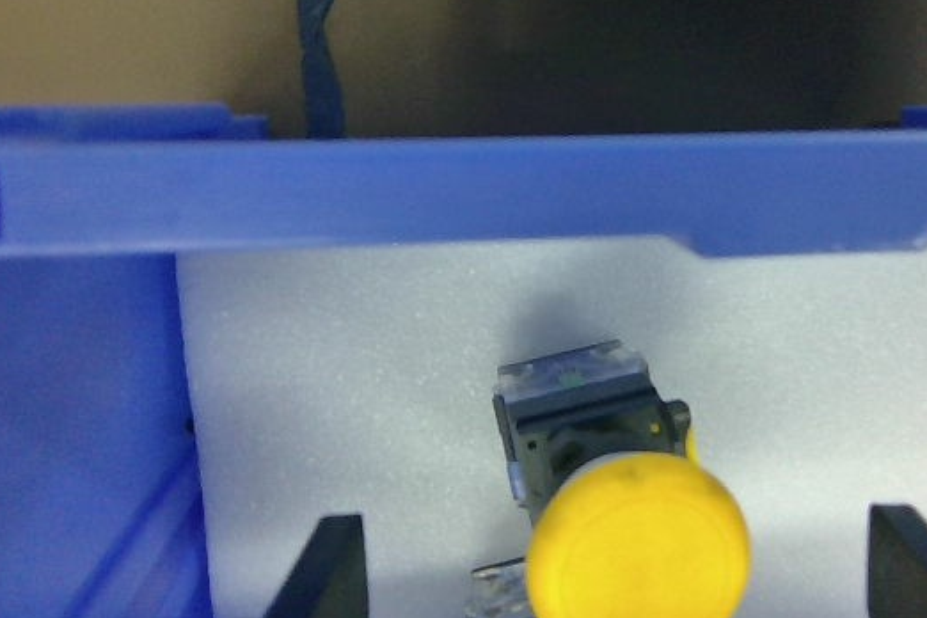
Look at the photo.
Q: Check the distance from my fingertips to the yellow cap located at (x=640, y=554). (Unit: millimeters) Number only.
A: 20
